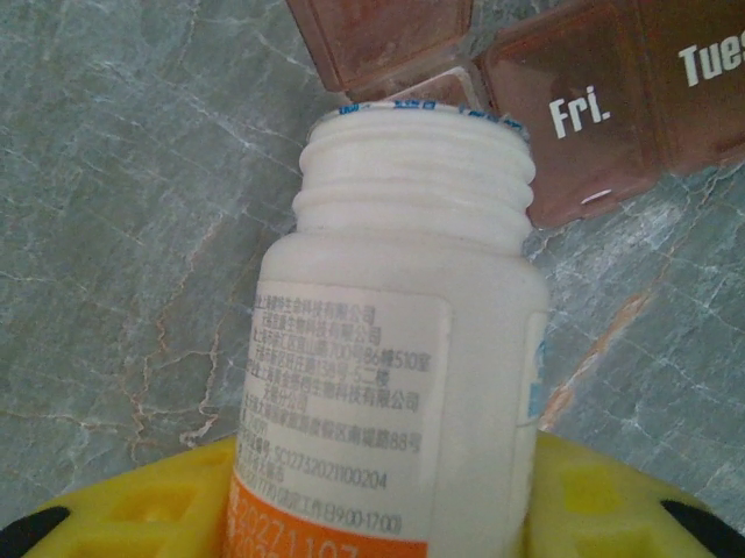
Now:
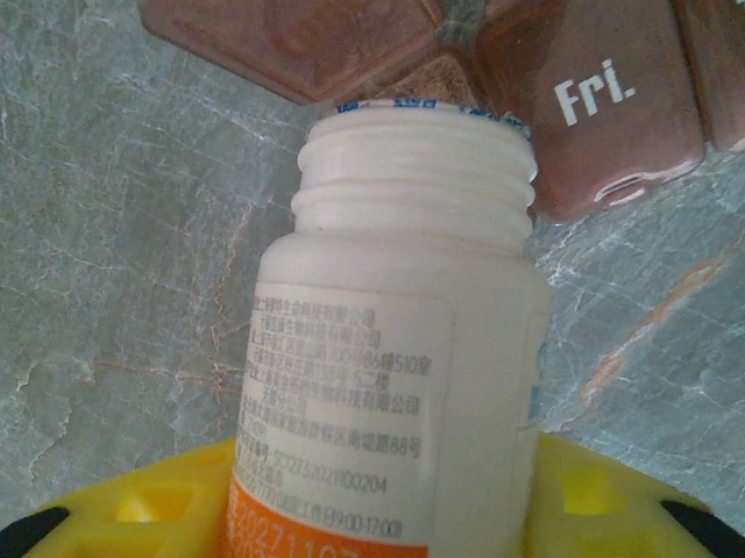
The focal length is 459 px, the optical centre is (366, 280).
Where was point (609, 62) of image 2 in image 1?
[592, 88]
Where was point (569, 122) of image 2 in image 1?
[559, 135]
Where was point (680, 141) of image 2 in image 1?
[638, 161]
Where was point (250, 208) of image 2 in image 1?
[221, 218]
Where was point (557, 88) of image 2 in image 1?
[551, 105]
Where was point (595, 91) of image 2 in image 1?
[580, 111]
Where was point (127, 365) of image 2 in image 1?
[16, 411]
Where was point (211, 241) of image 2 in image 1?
[167, 252]
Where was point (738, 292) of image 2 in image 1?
[662, 323]
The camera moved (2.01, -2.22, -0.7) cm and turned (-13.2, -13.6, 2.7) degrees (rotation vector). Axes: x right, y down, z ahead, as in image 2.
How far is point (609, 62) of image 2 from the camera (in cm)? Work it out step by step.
In image 1: (592, 88)
Lens distortion: small
With the camera's turn undone = (592, 88) rotated by (13.2, 13.6, -2.7) degrees = (787, -124)
Parallax in y = -124 - 62 = -186 px
Pixels from centre = -124 - 280 = -404 px
Depth = (focal length · move down - pixels from centre · move ahead) / parallax = (459 · (-2.22) - (-404) · (-0.7)) / (-186) = (-1018.98 - 282.8) / (-186) = -1301.78 / (-186) = 7.0 cm
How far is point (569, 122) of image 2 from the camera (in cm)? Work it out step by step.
In image 1: (559, 135)
Lens distortion: small
With the camera's turn undone = (559, 135) rotated by (13.2, 13.6, -2.7) degrees = (728, -44)
Parallax in y = -44 - 122 = -166 px
Pixels from centre = -44 - 280 = -324 px
Depth = (focal length · move down - pixels from centre · move ahead) / parallax = (459 · (-2.22) - (-324) · (-0.7)) / (-166) = (-1018.98 - 226.8) / (-166) = -1245.78 / (-166) = 7.5 cm
